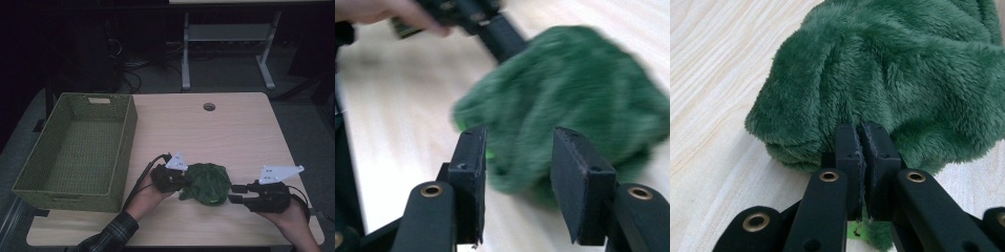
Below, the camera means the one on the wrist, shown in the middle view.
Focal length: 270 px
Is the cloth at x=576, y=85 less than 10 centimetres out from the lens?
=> nope
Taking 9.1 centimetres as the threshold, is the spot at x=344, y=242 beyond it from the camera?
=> nope
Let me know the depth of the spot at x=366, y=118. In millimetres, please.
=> Maybe 269 millimetres.
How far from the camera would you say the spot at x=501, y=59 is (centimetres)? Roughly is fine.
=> 20 centimetres or so.
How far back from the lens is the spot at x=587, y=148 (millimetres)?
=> 85 millimetres, roughly.
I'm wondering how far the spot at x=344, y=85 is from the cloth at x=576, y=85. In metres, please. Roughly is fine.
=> About 0.28 metres.
